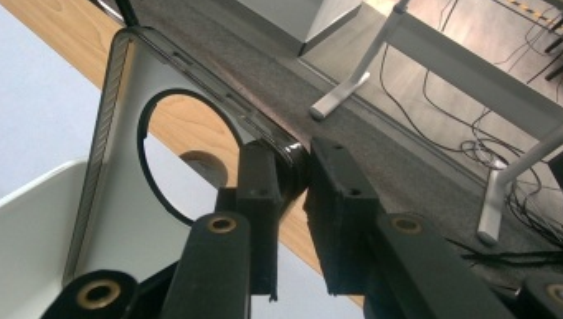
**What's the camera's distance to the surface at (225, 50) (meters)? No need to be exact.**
It's roughly 1.52m from the lens.

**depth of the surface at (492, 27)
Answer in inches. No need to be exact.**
Depth: 112in.

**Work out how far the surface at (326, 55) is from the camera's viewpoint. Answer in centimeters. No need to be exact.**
Somewhere near 179cm.

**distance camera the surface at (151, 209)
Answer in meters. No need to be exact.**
0.14m.

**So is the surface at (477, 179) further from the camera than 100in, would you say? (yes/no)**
No.

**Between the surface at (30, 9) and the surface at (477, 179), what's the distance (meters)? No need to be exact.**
Looks like 1.65m.

